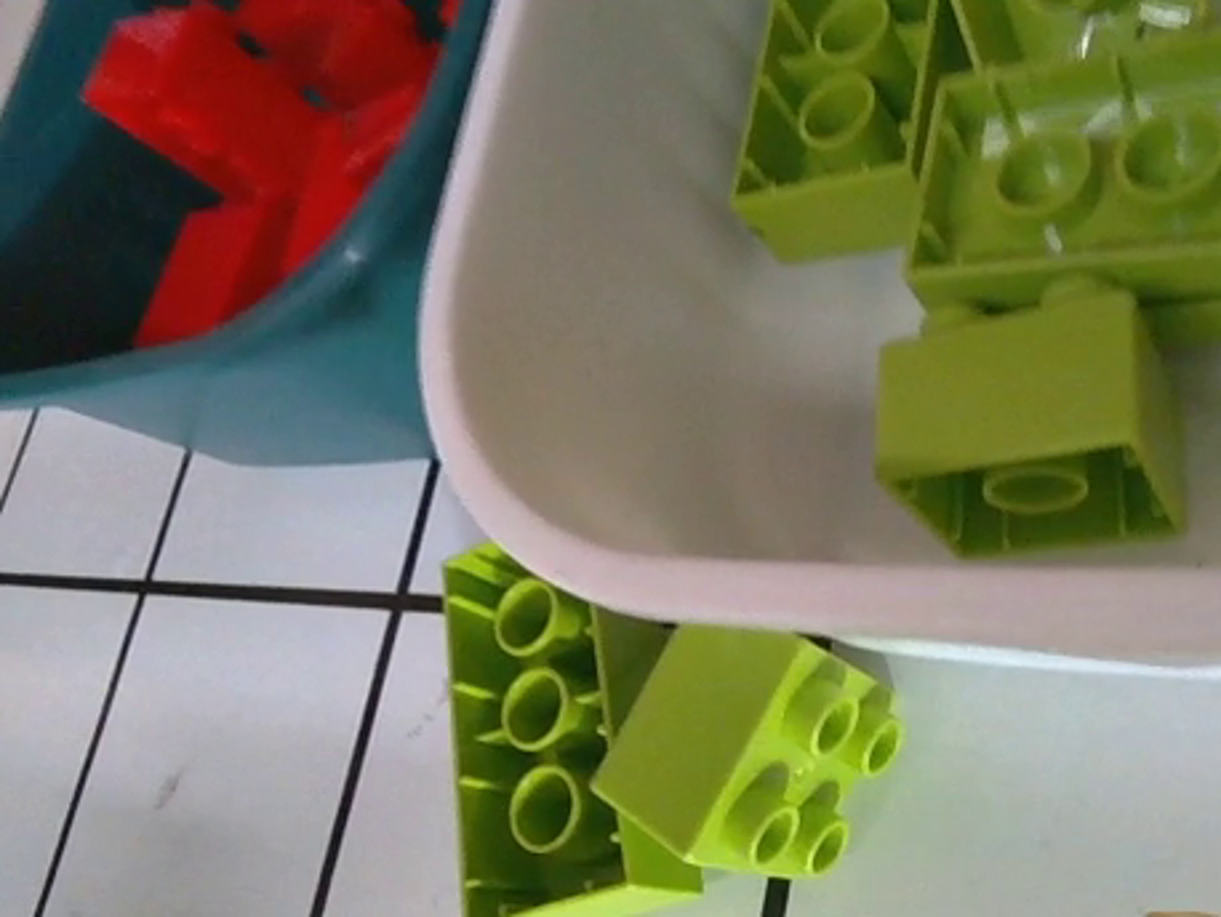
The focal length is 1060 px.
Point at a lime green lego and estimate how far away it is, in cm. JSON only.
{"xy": [1030, 427], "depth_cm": 12.0}
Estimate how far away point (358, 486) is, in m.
0.240
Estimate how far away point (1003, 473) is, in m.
0.130
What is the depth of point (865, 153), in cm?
16.2
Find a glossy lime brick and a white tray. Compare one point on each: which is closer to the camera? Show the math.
Glossy lime brick: pixel (739, 755), depth ≈ 13.1 cm
White tray: pixel (651, 393), depth ≈ 16.2 cm
Comparison: 13.1 < 16.2
Closer to the camera: glossy lime brick
